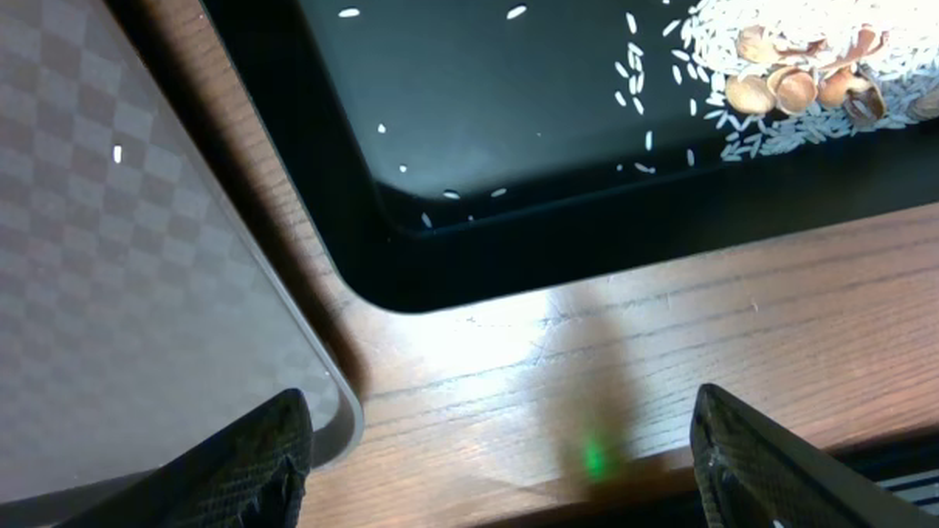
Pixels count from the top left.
From the fingertips, the distance to the black tray at column 473, row 79 comes to 12.4 cm.
